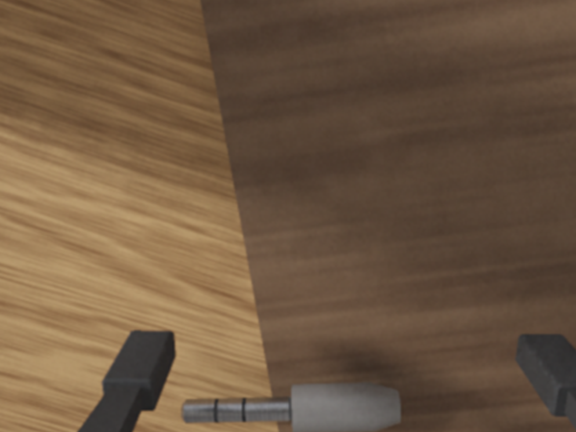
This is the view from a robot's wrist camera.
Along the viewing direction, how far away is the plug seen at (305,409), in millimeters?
Roughly 142 millimeters.
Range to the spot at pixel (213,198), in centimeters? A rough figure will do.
That's 14 centimeters.
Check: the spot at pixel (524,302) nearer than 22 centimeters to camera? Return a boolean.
True
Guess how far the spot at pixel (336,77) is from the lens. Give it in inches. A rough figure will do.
I'd estimate 5 inches.
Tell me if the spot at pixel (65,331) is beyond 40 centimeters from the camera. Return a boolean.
False
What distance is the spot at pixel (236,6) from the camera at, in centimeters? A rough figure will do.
That's 12 centimeters.
